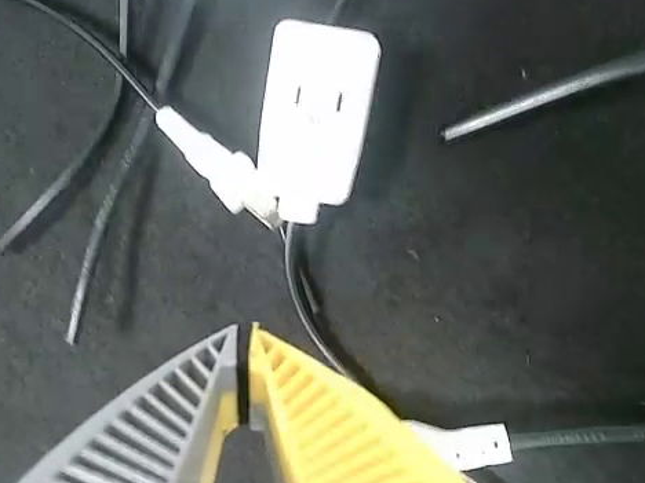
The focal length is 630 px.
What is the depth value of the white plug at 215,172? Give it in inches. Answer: 7.7
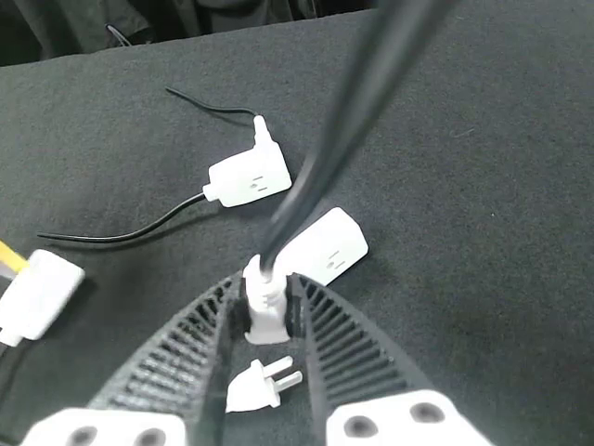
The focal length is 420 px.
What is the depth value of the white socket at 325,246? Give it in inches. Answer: 8.7
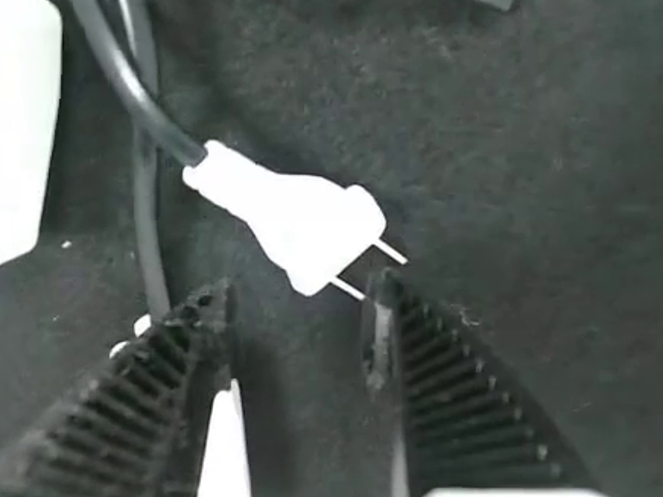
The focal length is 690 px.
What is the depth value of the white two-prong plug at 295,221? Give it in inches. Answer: 5.0
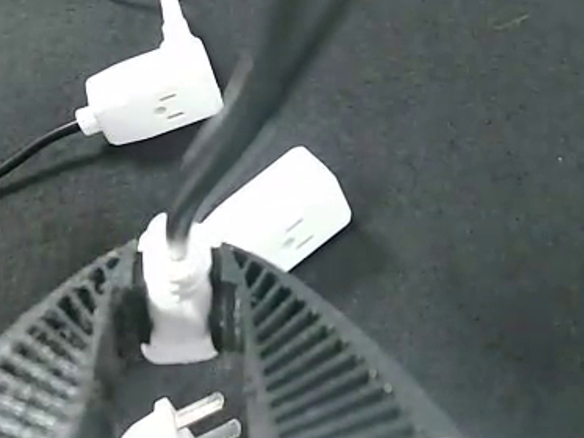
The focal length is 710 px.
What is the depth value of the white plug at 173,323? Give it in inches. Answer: 5.0
